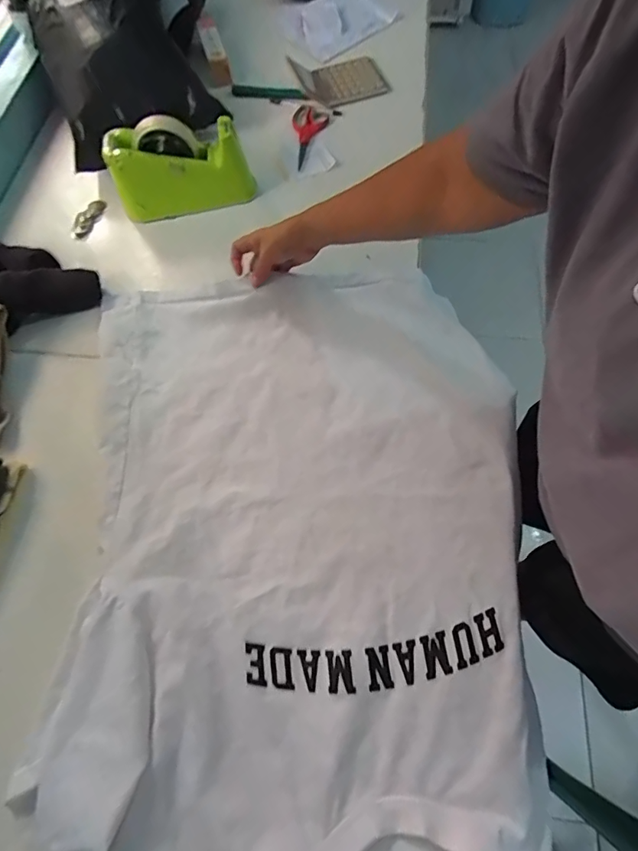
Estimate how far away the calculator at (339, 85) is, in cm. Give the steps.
Edges: (286, 58), (390, 91)
Real span ≈ 19.2 cm
Apparent span = √((390 - 286)² + (91 - 58)²) = 109 px
Focal length ≈ 440 px
Distance from the camera = focal length × real span / apparent span = 440 × 19.2 / 109 = 77.5 cm
